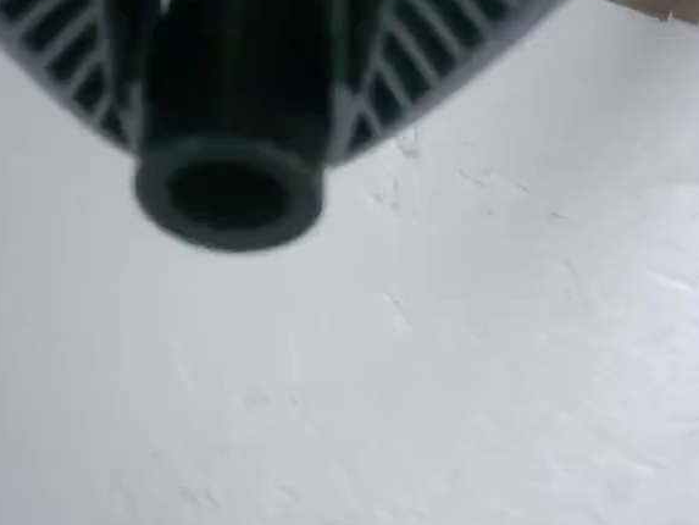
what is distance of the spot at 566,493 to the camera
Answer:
27.6 centimetres
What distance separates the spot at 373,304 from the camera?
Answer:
27.9 centimetres
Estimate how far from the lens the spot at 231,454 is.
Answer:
28.0 centimetres
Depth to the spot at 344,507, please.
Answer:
27.8 centimetres
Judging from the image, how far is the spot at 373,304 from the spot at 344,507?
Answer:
10.0 centimetres
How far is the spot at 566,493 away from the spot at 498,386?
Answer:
6.1 centimetres
